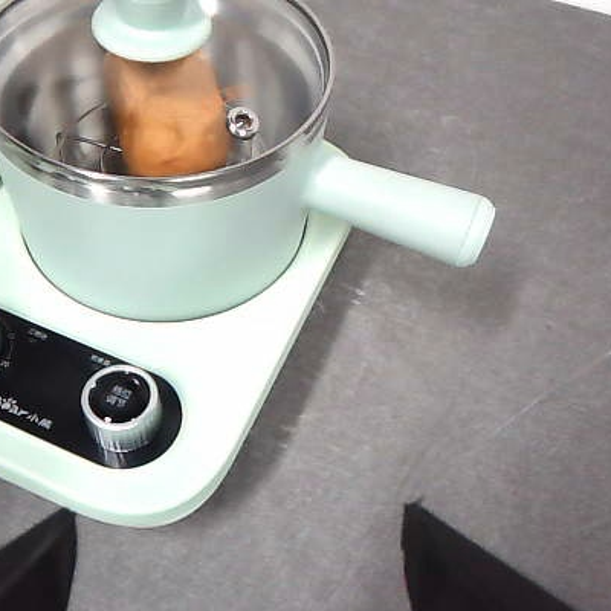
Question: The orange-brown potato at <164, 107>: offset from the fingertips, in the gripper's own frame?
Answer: Left by 33 mm, up by 68 mm, forward by 218 mm.

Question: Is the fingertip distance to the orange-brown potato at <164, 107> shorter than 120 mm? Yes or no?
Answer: No.

